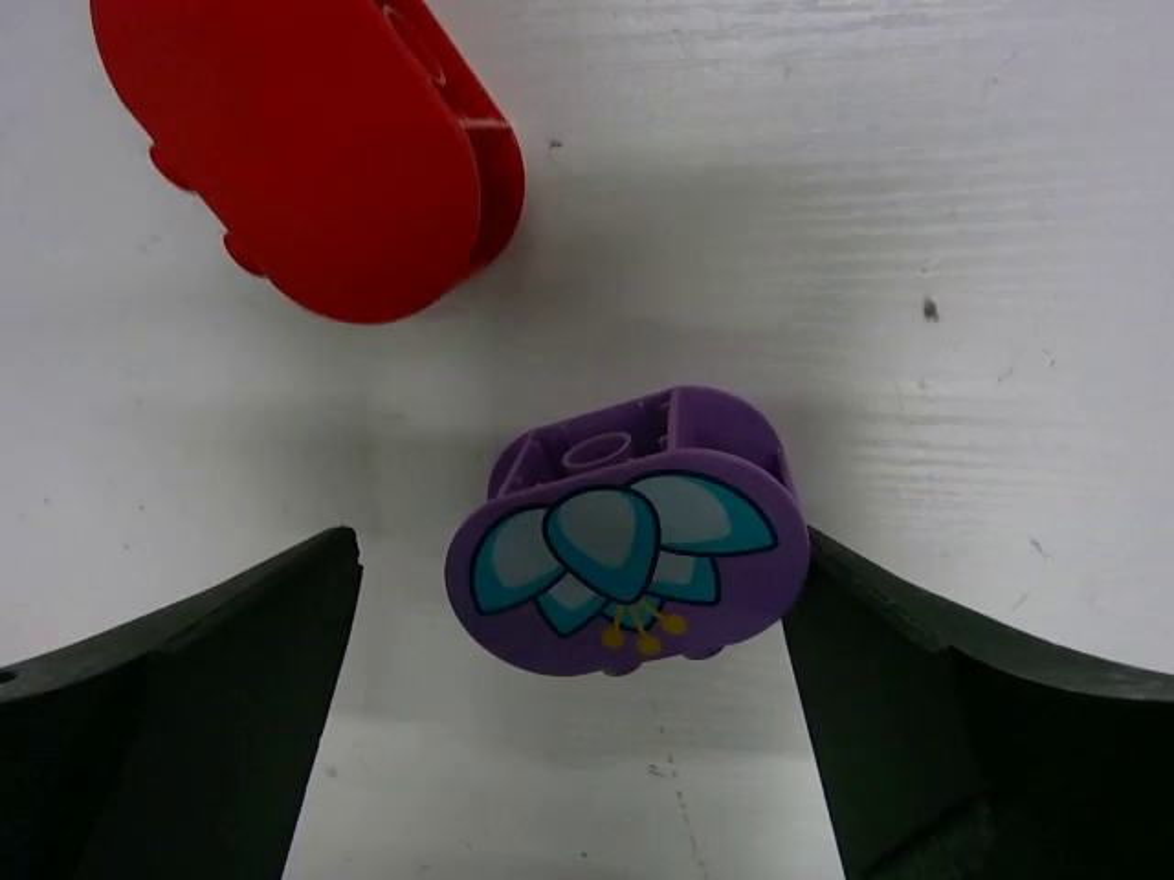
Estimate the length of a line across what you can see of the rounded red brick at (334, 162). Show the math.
Real size ≈ 5.6 cm
Edges: (153, 162), (521, 162)
Size in pixels = 521 - 153 = 368 px
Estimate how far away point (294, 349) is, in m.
0.147
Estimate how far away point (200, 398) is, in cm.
15.5
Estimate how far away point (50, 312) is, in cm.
15.1
